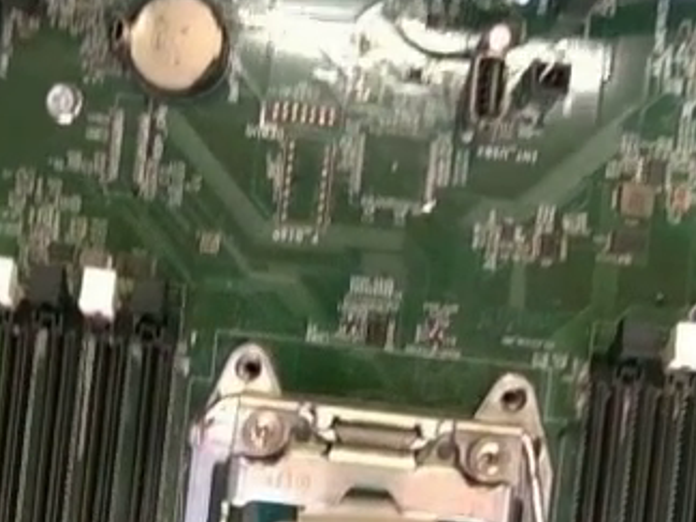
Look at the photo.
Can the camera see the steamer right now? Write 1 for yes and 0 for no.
0
